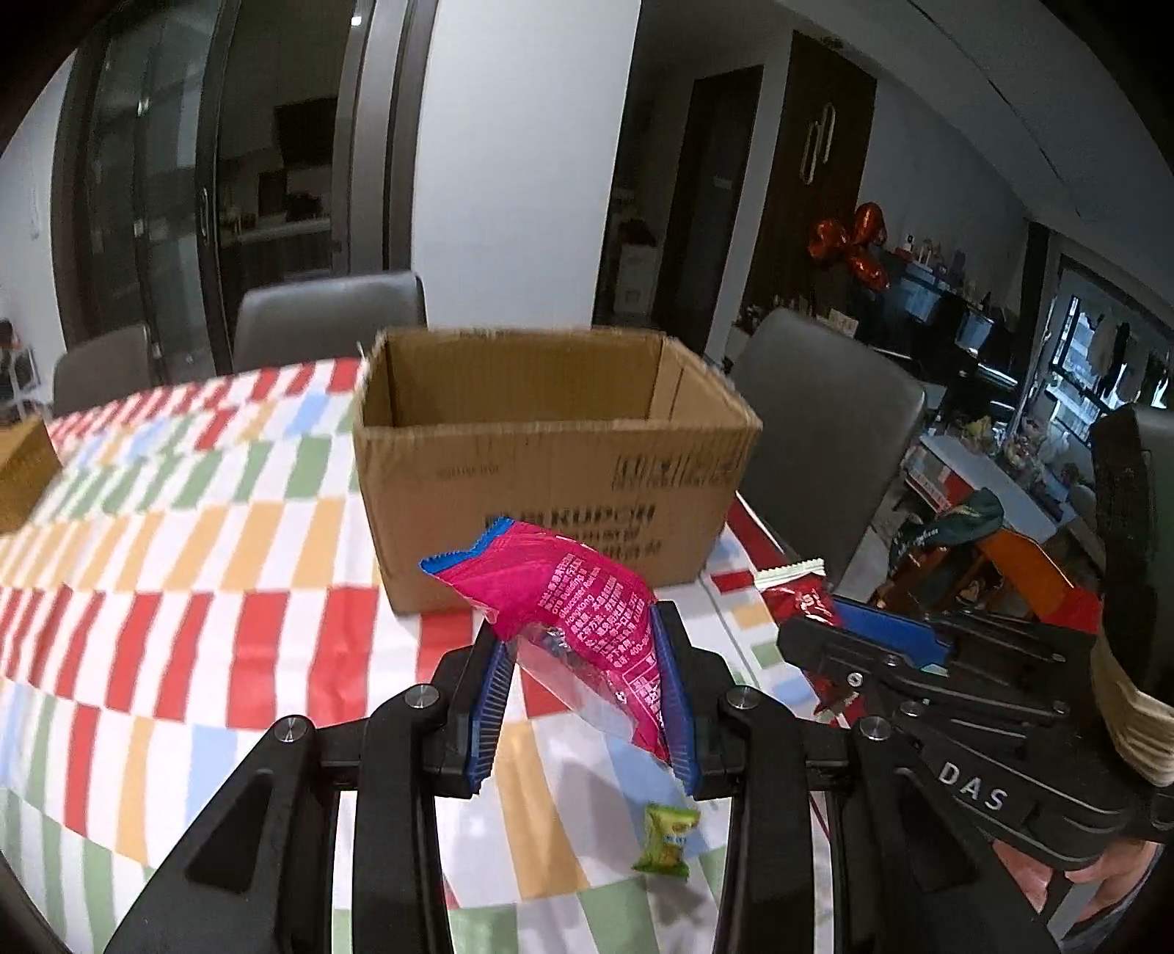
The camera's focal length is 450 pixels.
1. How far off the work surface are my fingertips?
About 15.1 centimetres
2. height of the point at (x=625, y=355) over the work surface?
About 13.2 centimetres
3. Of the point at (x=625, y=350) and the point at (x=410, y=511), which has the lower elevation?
The point at (x=410, y=511)
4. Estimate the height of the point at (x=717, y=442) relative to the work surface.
About 13.9 centimetres
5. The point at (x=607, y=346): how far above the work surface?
About 13.9 centimetres
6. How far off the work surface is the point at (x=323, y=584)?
About 0.0 centimetres
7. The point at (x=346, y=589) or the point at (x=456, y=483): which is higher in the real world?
The point at (x=456, y=483)
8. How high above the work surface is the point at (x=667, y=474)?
About 11.7 centimetres
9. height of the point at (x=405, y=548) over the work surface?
About 7.3 centimetres
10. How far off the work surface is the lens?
About 26.0 centimetres
